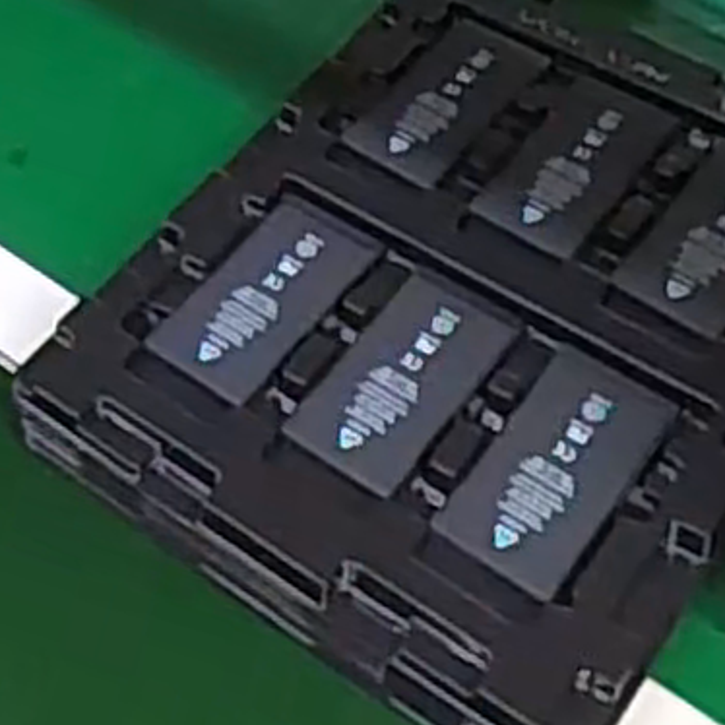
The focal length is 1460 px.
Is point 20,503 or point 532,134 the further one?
point 532,134

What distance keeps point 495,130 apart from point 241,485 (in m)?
0.186

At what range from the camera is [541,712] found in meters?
0.439

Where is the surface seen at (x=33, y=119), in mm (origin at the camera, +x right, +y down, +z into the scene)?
(-145, -107, 631)

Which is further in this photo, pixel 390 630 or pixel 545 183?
pixel 545 183

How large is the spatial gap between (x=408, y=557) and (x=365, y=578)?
0.016m

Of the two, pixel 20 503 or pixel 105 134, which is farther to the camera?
pixel 105 134

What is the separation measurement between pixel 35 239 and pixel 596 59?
240 millimetres

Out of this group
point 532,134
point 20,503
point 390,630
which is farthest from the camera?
point 532,134

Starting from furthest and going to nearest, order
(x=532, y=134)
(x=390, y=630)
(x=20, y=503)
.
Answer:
(x=532, y=134) > (x=20, y=503) > (x=390, y=630)

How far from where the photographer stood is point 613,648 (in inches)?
17.89

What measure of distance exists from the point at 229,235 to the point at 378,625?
0.158 meters

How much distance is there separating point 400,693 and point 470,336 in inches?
4.94

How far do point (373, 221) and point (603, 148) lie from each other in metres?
0.097

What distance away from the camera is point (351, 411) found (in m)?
0.499

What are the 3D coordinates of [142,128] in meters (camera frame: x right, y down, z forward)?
(-0.095, -0.101, 0.624)

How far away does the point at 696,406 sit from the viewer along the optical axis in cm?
50.6

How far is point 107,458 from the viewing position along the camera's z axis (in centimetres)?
48.8

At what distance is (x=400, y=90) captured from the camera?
1.917 feet

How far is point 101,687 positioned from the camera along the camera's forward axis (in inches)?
19.05

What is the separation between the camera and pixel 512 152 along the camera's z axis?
569 mm

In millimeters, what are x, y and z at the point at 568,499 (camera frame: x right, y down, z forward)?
(65, 42, 485)

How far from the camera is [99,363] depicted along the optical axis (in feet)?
1.645
